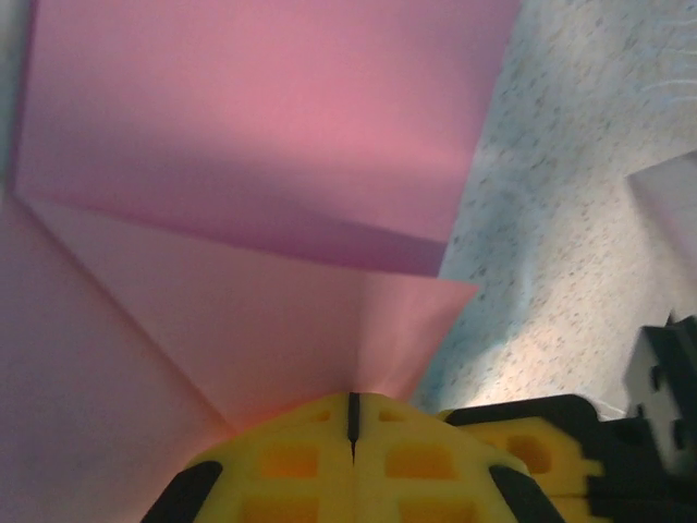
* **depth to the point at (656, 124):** 23.3 centimetres
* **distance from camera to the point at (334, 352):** 9.5 centimetres
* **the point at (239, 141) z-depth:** 6.8 centimetres
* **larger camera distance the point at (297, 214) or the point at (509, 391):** The point at (509, 391)
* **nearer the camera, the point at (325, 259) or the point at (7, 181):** The point at (7, 181)
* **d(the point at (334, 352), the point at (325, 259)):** 2.2 centimetres
